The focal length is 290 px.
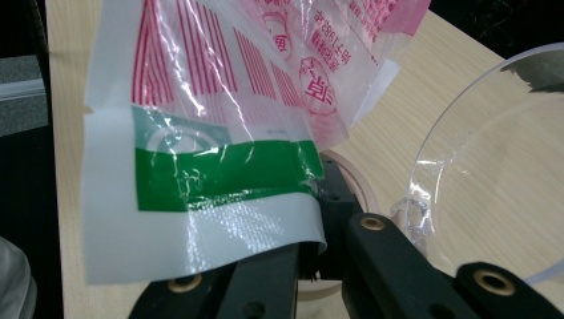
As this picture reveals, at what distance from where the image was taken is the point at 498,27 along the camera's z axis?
1567mm

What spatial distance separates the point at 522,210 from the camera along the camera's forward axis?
260 mm

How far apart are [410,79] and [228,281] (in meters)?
0.38

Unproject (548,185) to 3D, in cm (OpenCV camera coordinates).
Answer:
(26.5, 2.5, 28.4)

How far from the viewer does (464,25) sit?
143.7 cm

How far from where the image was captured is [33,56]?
3.957 feet

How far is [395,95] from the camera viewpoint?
350 mm

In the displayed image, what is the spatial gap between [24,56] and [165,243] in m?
1.60

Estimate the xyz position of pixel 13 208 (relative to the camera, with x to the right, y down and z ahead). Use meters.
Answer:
(-0.288, 0.052, 0.309)

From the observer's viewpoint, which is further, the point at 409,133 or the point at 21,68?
the point at 21,68

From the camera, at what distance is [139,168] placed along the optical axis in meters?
0.07

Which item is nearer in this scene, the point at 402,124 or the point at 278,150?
the point at 278,150

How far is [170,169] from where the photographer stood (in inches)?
2.67

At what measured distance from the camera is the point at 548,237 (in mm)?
247

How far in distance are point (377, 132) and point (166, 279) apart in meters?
0.28

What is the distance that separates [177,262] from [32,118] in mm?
1301
